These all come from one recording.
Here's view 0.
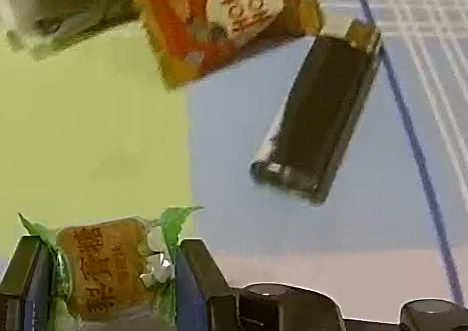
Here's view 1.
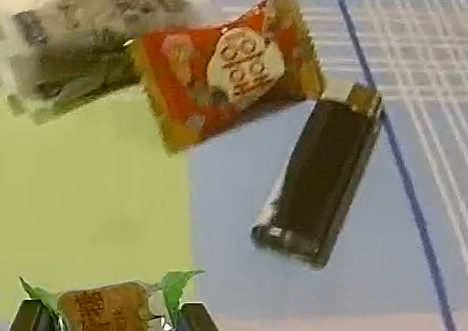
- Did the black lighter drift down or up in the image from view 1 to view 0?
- up
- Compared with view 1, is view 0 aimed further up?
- no
